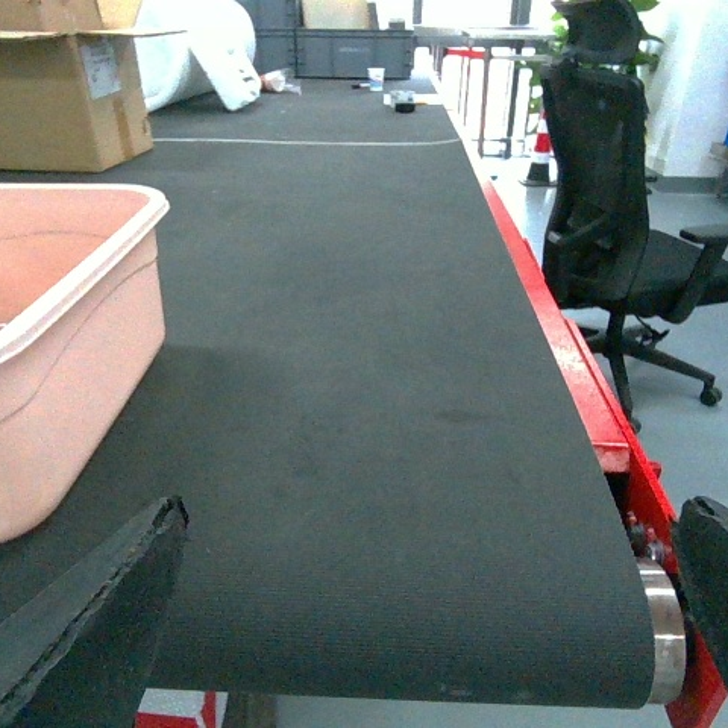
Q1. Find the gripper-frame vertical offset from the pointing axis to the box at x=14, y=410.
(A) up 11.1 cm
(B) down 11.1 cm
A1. B

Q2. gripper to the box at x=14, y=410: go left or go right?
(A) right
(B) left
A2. B

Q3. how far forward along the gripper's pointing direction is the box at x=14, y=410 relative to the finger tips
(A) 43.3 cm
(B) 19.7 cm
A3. B

